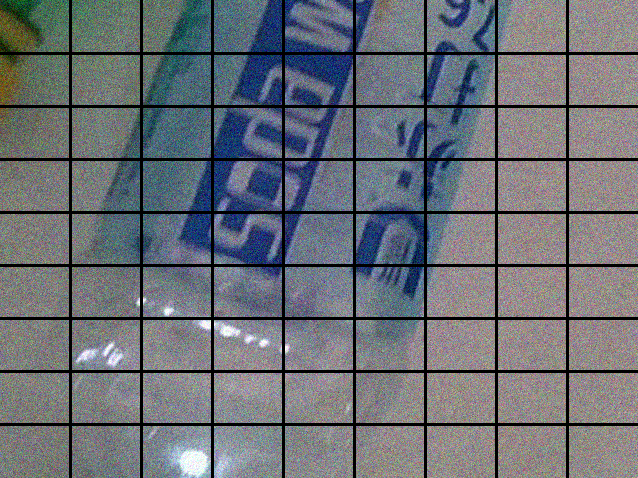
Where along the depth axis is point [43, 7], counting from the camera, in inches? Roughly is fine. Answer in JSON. {"result_in": 7}
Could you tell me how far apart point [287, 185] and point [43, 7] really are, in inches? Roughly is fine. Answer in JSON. {"result_in": 3}
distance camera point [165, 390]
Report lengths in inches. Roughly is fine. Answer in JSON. {"result_in": 5}
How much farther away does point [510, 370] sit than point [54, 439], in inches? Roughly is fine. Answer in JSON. {"result_in": 1}
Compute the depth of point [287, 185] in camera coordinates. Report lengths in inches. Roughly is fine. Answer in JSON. {"result_in": 5}
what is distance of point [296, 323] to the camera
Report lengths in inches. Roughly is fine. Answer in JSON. {"result_in": 5}
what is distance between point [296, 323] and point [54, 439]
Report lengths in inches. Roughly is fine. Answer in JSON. {"result_in": 3}
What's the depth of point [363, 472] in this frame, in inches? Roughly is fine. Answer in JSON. {"result_in": 7}
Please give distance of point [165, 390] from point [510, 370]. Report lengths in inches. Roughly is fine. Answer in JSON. {"result_in": 4}
